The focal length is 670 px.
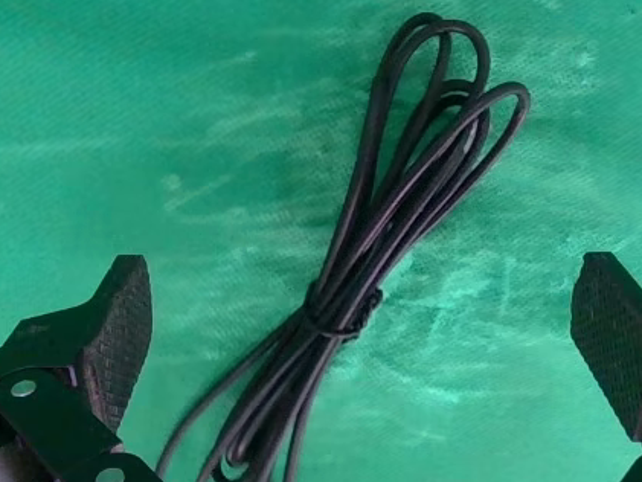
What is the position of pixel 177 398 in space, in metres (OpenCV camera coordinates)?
(-0.070, 0.077, 0.324)

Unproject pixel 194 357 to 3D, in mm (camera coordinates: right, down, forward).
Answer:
(-61, 56, 320)

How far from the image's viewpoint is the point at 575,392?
13.99 inches

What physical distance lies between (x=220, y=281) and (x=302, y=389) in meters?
0.063

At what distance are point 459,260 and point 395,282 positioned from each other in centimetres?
3.3

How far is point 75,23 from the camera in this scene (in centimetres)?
27.4

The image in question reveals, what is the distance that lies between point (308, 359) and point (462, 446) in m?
0.109

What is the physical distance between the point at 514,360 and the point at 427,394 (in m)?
0.049

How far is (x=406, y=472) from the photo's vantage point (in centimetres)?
35.4

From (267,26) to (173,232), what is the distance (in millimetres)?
100

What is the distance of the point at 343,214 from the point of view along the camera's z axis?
29.9cm

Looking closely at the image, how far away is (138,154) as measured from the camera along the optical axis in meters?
0.290

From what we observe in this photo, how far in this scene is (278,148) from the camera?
0.976ft

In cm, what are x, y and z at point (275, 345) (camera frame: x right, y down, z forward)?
(-2.2, 5.0, 31.8)

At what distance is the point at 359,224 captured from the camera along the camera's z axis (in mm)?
299

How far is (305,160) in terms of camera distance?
0.986 feet

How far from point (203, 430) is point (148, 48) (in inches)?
7.22

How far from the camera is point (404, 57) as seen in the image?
0.286 meters
